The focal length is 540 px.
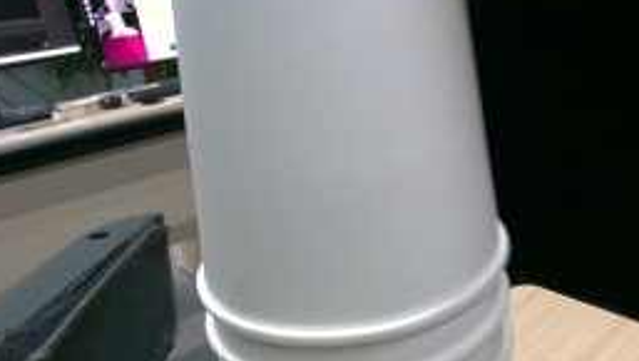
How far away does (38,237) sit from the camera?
145.7 centimetres

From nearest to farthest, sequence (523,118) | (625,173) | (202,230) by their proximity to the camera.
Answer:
(202,230), (625,173), (523,118)

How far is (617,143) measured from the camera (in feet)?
3.21

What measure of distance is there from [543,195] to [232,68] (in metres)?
1.18

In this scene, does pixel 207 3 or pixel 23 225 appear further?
pixel 23 225

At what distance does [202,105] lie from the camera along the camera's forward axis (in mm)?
122

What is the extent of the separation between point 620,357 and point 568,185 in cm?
70.5

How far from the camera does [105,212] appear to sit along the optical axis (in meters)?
1.53

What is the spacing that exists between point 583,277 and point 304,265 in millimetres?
1191

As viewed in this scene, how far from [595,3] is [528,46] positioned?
178 millimetres

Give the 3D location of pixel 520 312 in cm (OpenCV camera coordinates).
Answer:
(21.7, 14.2, 55.6)

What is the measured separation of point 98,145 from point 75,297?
112.6 cm

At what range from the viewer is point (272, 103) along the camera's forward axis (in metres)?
0.11

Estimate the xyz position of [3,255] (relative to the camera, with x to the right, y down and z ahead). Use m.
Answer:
(-0.760, 0.183, 1.420)

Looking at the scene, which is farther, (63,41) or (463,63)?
(63,41)

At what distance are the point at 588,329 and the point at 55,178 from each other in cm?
132.4

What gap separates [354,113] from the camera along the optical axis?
0.362 ft

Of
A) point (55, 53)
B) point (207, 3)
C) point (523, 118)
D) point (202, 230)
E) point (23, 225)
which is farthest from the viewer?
point (55, 53)

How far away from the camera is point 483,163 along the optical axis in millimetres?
131

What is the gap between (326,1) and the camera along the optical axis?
0.11 metres

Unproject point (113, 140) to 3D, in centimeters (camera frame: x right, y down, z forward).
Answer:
(-40.7, -7.9, 114.4)

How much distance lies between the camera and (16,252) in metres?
1.44
